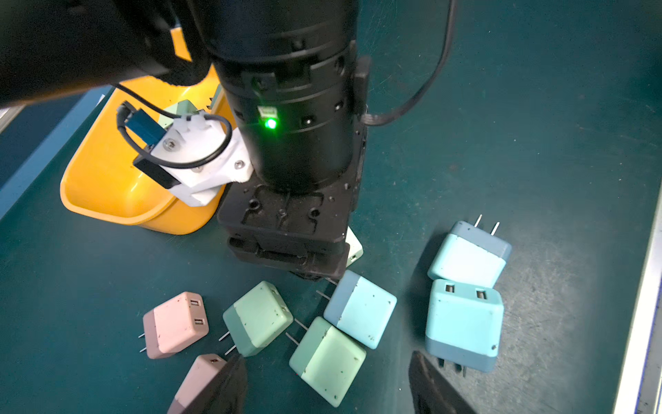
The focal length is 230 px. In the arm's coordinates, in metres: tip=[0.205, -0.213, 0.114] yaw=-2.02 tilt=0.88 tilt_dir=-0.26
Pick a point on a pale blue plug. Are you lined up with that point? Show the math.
Pale blue plug: pixel (362, 310)
Going straight down, the gripper lands at: (352, 337)
Offset right in the image: about 0.009 m
Offset up in the image: about 0.016 m
Image right, in the arm's axes = (cos(yaw), sin(yaw)) = (cos(-2.02), sin(-2.02)) = (-0.434, -0.901)
Image up, in the arm's axes = (-sin(yaw), cos(yaw)) = (0.901, -0.434)
Move = offset right * image right + offset up * image up = 0.009 * (-0.434, -0.901) + 0.016 * (0.901, -0.434) = (0.011, -0.015) m
Target = tip + move = (0.205, -0.213) + (0.011, -0.015) = (0.216, -0.228) m
Length of the move = sqrt(0.011^2 + (-0.015)^2) = 0.019 m
Lined up (within 0.02 m)? 0.019 < 0.02, so yes
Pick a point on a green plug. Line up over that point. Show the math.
Green plug: pixel (258, 317)
Going straight down, the gripper lands at: (352, 337)
Offset right in the image: about -0.073 m
Offset up in the image: about 0.013 m
Image right, in the arm's axes = (cos(yaw), sin(yaw)) = (cos(-2.02), sin(-2.02)) = (-0.434, -0.901)
Image up, in the arm's axes = (-sin(yaw), cos(yaw)) = (0.901, -0.434)
Move = offset right * image right + offset up * image up = -0.073 * (-0.434, -0.901) + 0.013 * (0.901, -0.434) = (0.043, 0.060) m
Target = tip + move = (0.205, -0.213) + (0.043, 0.060) = (0.248, -0.153) m
Length of the move = sqrt(0.043^2 + 0.060^2) = 0.074 m
Lined up already (within 0.02 m)? 0.074 >= 0.02, so no
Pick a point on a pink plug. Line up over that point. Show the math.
Pink plug: pixel (176, 324)
Going straight down, the gripper lands at: (352, 337)
Offset right in the image: about -0.149 m
Offset up in the image: about 0.008 m
Image right, in the arm's axes = (cos(yaw), sin(yaw)) = (cos(-2.02), sin(-2.02)) = (-0.434, -0.901)
Image up, in the arm's axes = (-sin(yaw), cos(yaw)) = (0.901, -0.434)
Move = offset right * image right + offset up * image up = -0.149 * (-0.434, -0.901) + 0.008 * (0.901, -0.434) = (0.072, 0.131) m
Target = tip + move = (0.205, -0.213) + (0.072, 0.131) = (0.277, -0.082) m
Length of the move = sqrt(0.072^2 + 0.131^2) = 0.149 m
Lined up already (within 0.02 m)? 0.149 >= 0.02, so no
